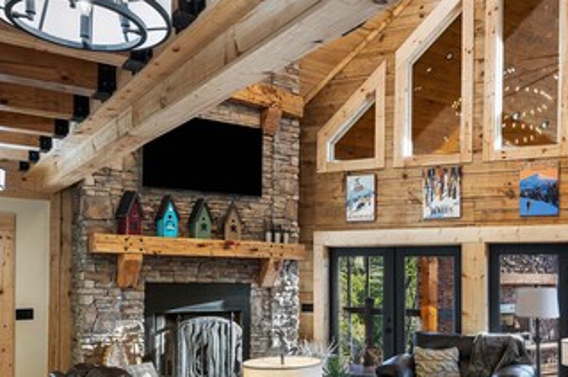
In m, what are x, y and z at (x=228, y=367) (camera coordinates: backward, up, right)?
(-7.49, -2.26, -0.69)

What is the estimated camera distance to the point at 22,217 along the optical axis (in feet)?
22.6

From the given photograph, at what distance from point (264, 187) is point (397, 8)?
2958 millimetres

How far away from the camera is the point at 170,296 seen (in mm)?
7209

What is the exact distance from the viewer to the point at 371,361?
7017 millimetres

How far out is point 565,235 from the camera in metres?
6.15

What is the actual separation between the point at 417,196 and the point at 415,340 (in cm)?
180

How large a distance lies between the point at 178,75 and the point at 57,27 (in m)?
1.12

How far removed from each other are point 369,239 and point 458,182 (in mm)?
1379

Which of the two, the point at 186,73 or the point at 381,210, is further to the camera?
the point at 381,210

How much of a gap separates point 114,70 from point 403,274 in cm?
496

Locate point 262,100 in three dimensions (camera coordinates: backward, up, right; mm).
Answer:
(-7920, 1127, -261)

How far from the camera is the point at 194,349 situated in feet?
23.9

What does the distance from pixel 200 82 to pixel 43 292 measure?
4.86 metres

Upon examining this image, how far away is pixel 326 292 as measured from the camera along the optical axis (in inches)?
323

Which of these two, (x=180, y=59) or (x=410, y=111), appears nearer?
(x=180, y=59)

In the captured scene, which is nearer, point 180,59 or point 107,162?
point 180,59

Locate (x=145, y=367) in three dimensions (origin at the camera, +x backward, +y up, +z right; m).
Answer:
(-5.03, -1.50, -1.16)

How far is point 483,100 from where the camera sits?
7.02 metres

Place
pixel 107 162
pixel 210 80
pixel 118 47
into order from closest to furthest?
pixel 118 47, pixel 210 80, pixel 107 162

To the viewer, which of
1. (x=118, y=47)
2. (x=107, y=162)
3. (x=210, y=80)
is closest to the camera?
(x=118, y=47)

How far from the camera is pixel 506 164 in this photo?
6712mm

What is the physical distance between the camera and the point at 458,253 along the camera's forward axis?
709 cm
